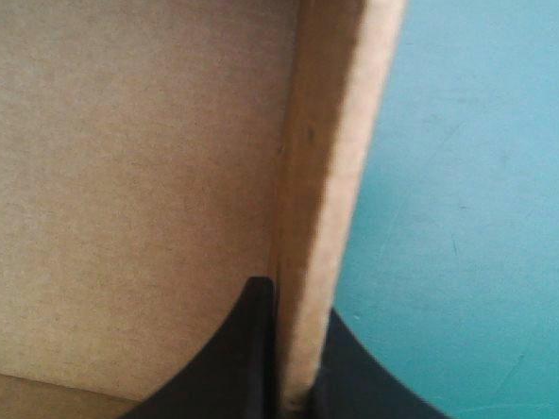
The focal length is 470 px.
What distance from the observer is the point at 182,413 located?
0.065 metres

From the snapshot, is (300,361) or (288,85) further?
(288,85)

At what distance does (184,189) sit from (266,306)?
0.080 meters

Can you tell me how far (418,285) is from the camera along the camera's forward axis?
0.587 ft

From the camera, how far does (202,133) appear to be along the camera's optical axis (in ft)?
0.537

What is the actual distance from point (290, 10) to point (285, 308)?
107 mm

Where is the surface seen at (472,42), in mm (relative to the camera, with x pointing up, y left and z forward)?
(58, -68, 163)

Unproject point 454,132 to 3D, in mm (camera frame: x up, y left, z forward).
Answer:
(28, -63, 169)

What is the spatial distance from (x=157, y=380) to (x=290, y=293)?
0.416 feet

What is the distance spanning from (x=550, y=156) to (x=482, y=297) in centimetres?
5.8

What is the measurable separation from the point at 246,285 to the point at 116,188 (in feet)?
0.267

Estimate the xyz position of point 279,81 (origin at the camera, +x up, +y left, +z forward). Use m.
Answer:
(0.044, 0.000, 0.159)

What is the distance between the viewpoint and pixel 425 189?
171 millimetres

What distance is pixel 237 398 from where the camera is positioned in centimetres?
6.9

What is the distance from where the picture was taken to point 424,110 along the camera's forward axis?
16.8cm

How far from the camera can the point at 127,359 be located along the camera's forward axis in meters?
0.188

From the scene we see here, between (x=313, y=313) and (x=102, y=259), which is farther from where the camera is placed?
(x=102, y=259)

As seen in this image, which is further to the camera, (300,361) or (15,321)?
(15,321)

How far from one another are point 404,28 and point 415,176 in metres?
0.053

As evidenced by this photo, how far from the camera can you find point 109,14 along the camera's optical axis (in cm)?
15.4

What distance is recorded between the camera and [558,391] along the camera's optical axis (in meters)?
0.191
